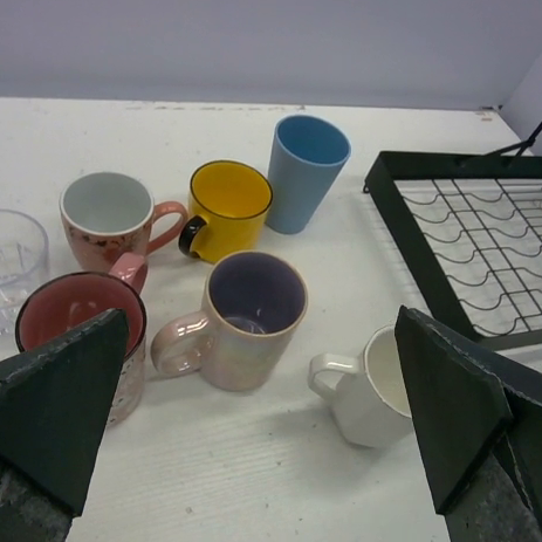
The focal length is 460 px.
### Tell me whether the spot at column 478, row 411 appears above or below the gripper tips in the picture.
below

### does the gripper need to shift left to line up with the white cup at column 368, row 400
no

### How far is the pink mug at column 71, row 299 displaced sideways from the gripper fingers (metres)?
left by 0.148

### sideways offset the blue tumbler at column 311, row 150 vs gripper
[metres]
right by 0.045

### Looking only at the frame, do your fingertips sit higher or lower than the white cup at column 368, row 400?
higher

